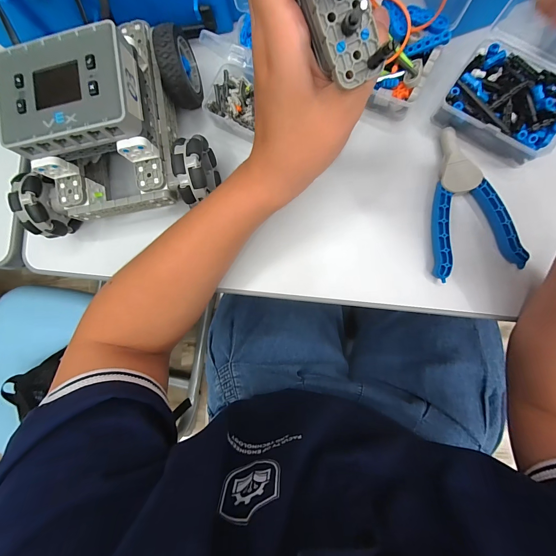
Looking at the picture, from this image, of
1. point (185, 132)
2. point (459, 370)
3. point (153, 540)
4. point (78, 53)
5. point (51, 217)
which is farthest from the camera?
point (459, 370)

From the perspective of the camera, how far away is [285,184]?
0.602 ft

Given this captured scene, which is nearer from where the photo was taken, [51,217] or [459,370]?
[51,217]

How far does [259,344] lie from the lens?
1.418ft

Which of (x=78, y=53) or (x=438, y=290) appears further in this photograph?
(x=438, y=290)

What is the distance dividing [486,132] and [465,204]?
0.195 feet

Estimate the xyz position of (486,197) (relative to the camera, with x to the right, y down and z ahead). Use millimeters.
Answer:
(179, -70, 250)

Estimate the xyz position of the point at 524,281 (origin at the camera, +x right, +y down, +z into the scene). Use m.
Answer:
(0.215, 0.003, 0.257)

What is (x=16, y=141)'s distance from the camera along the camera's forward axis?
0.194 metres

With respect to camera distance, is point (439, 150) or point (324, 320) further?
point (324, 320)

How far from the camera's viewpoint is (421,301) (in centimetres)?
26.9

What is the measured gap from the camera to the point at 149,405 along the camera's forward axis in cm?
21.2

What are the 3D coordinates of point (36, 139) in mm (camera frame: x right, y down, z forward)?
(-175, -100, 197)

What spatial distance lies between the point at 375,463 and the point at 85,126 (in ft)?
1.123

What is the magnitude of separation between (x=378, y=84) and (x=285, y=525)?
338 millimetres

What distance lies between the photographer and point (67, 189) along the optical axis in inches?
9.63

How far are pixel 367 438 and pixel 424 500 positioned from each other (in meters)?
0.070

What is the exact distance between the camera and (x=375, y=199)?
274 millimetres

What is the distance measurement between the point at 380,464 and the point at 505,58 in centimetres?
34.6

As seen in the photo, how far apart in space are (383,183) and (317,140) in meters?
0.130

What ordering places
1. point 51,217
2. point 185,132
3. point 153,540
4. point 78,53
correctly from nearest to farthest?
1. point 153,540
2. point 78,53
3. point 51,217
4. point 185,132

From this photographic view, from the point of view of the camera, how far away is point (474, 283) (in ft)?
0.871

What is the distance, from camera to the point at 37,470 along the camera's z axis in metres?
0.159
